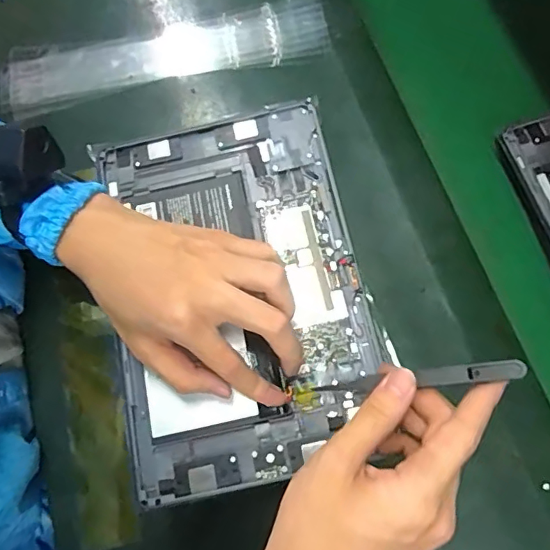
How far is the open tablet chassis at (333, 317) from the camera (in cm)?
34.6
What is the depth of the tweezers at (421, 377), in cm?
28.4
